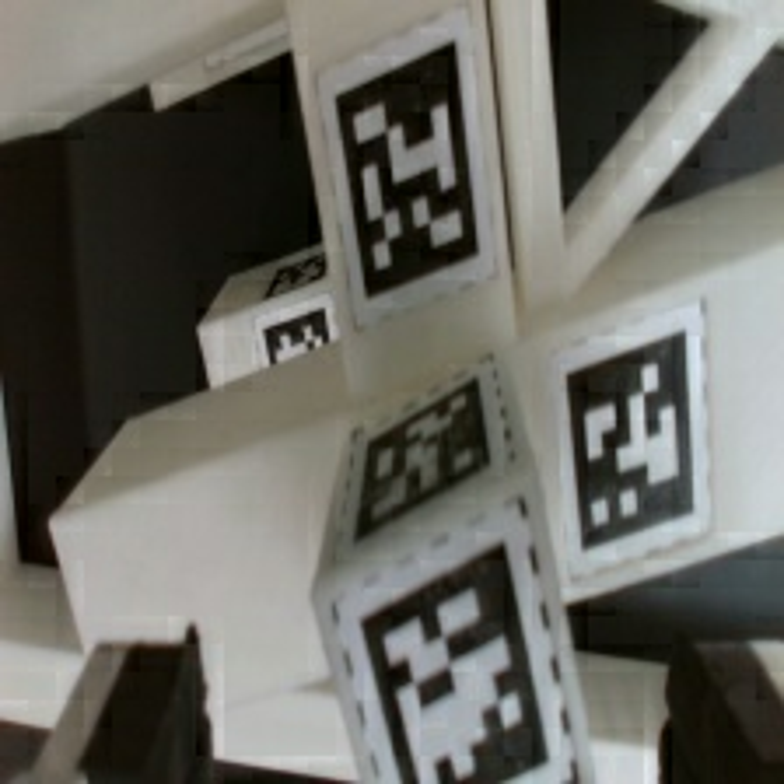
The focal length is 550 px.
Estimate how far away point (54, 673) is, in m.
0.171
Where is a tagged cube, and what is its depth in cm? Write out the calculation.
Location: (446, 631)
Endpoints: (321, 617), (550, 567)
Size in pixels = sqrt((550 - 321)**2 + (617 - 567)**2) = 234 px
True size ~ 3.0 cm
Distance from the camera = focal length * true size / size in pixels = 550 * 3.0 / 234 = 7.1 cm
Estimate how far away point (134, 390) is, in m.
0.211
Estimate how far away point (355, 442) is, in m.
0.097
